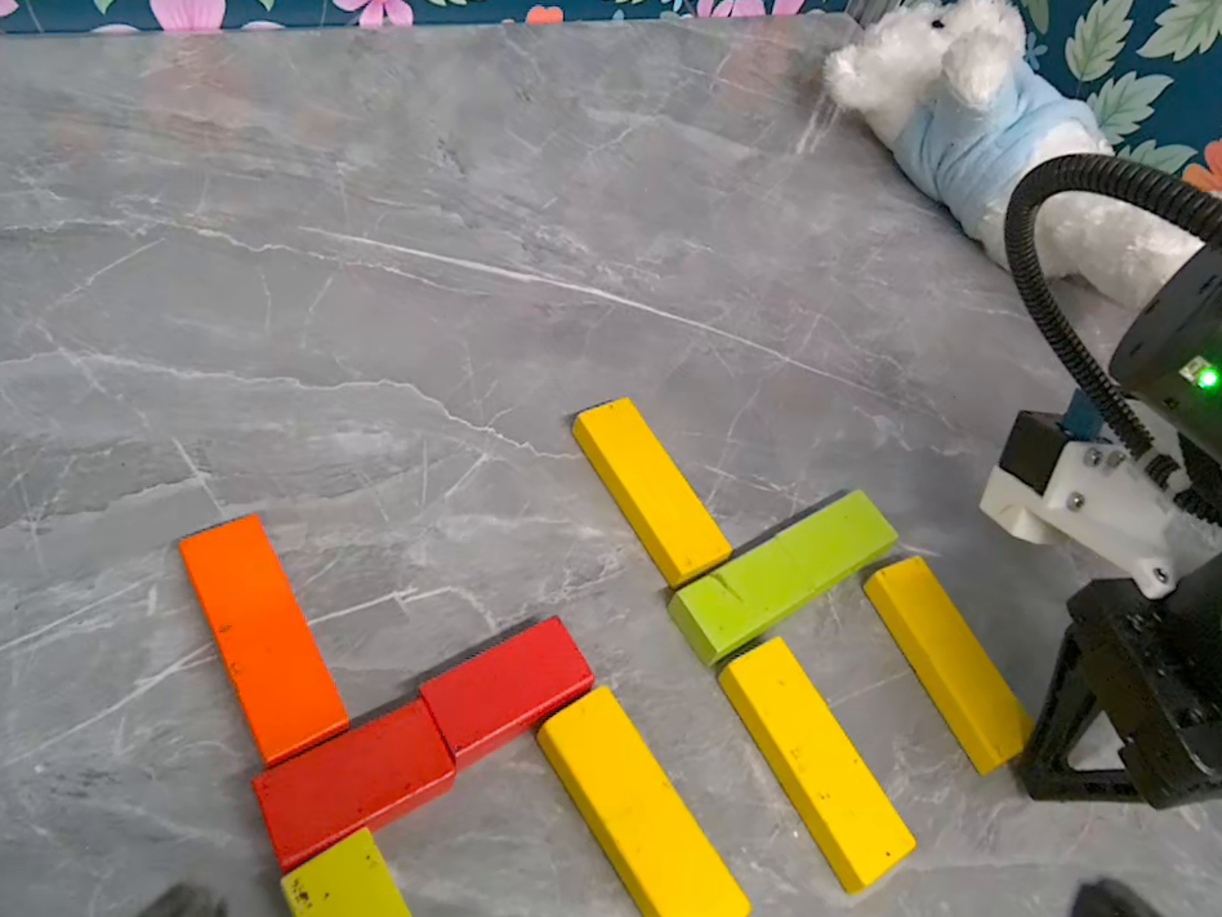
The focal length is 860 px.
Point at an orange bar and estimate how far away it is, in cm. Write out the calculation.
Location: (262, 637)
Opposite edges: (220, 527), (309, 747)
Apparent size = √((309 - 220)² + (747 - 527)²) = 237 px
Physical size ≈ 8.7 cm
Depth = focal length × physical size / apparent size = 860 × 8.7 / 237 = 31.6 cm
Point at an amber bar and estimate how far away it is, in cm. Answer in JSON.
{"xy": [642, 824], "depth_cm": 30.7}
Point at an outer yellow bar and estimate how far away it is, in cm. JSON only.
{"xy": [946, 660], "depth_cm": 38.7}
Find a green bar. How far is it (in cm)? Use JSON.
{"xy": [783, 574], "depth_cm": 38.9}
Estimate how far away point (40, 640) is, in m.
0.30
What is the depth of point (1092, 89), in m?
0.70
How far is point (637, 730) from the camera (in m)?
0.34
